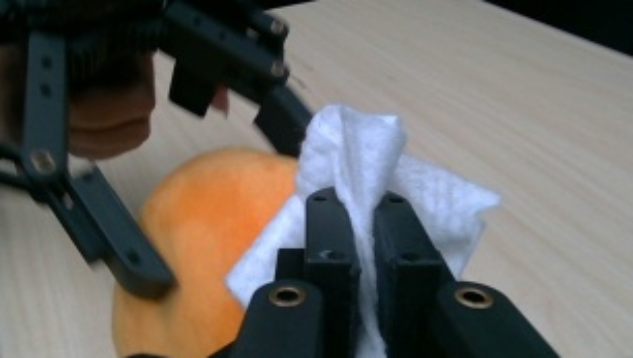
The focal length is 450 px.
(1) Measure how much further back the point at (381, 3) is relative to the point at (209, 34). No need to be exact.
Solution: 0.45 metres
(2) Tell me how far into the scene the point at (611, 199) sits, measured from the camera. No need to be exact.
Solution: 0.31 metres
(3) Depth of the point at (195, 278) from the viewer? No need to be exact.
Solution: 0.10 metres
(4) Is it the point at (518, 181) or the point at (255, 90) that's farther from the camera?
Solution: the point at (518, 181)
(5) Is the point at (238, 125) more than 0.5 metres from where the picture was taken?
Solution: no
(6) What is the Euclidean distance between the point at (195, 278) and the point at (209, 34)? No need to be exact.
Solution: 0.10 metres
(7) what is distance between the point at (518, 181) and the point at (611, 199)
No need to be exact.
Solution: 0.06 metres
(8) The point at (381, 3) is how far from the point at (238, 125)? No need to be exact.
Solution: 0.34 metres
